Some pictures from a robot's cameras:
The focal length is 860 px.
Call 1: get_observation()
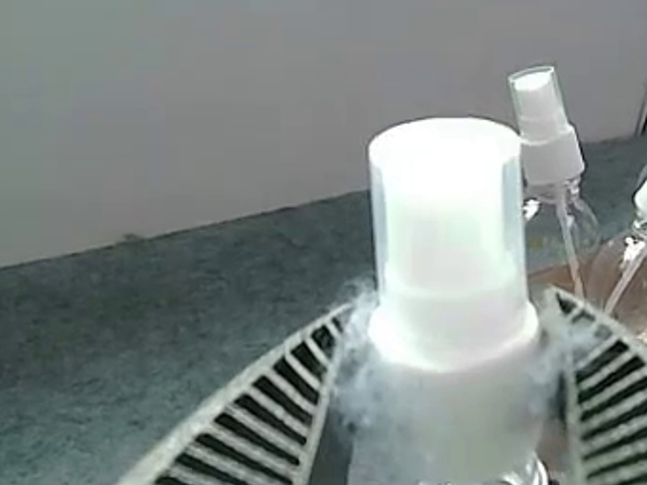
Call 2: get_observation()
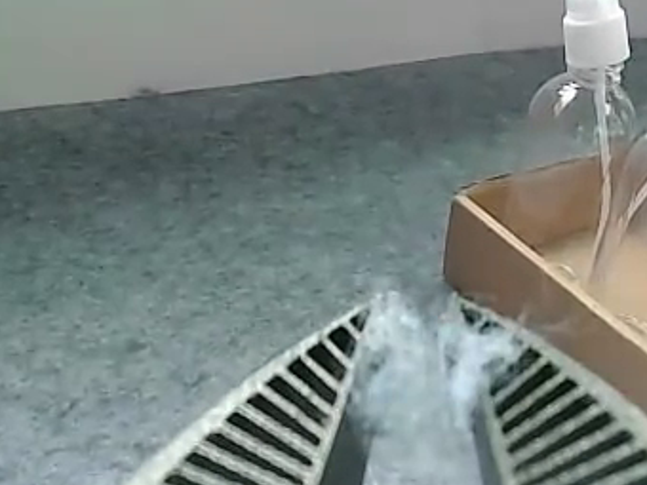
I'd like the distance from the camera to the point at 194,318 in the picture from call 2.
0.382 m, roughly.
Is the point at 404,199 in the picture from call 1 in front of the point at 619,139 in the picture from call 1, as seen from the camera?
yes
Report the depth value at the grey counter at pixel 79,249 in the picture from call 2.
0.417 m.
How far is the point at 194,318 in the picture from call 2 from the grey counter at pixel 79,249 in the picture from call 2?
Around 0.074 m.
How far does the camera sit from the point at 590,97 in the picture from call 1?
The point at 590,97 in the picture from call 1 sits about 0.711 m away.
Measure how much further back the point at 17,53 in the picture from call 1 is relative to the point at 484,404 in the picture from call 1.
Around 0.374 m deeper.
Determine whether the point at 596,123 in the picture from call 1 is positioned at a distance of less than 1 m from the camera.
yes
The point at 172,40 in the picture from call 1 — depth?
Close to 0.526 m.
